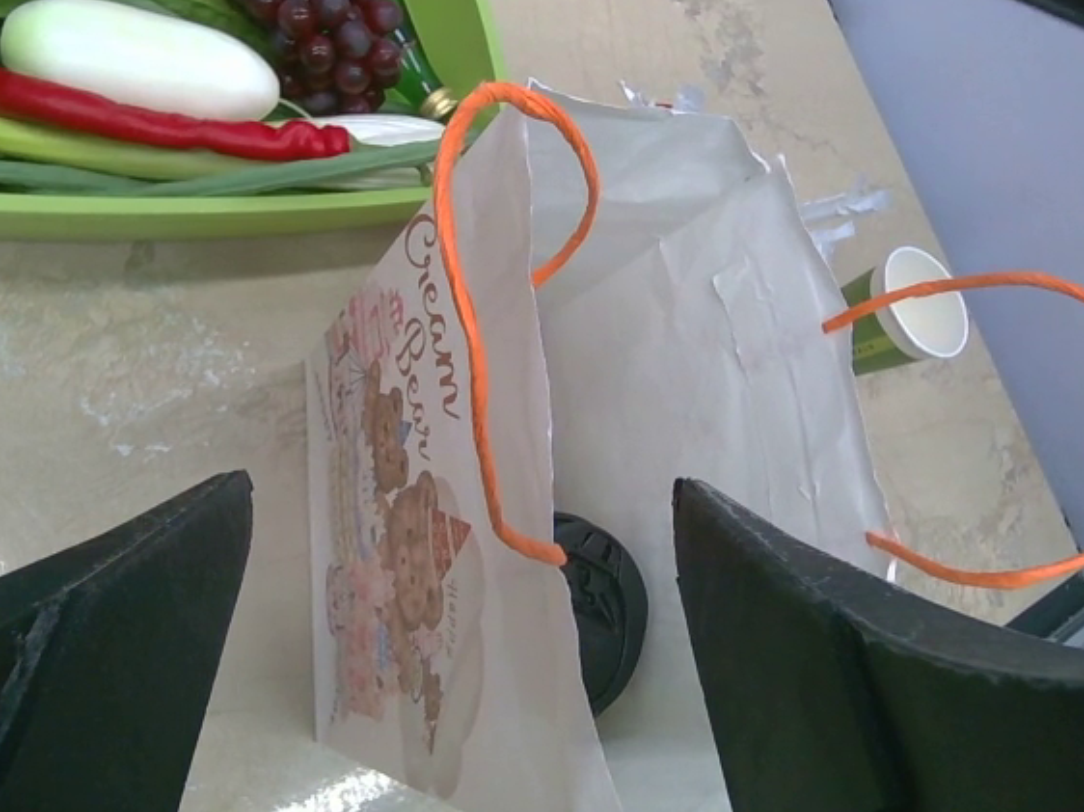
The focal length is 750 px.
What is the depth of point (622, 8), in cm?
67.7
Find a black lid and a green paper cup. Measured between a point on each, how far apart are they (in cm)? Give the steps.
Black lid: at (600, 571), depth ≈ 32.8 cm
Green paper cup: at (915, 330), depth ≈ 54.3 cm
Difference across the image ≈ 28.2 cm
Depth difference = 54.3 - 32.8 = 21.5 cm
Straight-line distance = √(difference across the image² + depth difference²) = √(28.2² + 21.5²) = 35.5 cm
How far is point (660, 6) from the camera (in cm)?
70.3
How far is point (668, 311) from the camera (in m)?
0.326
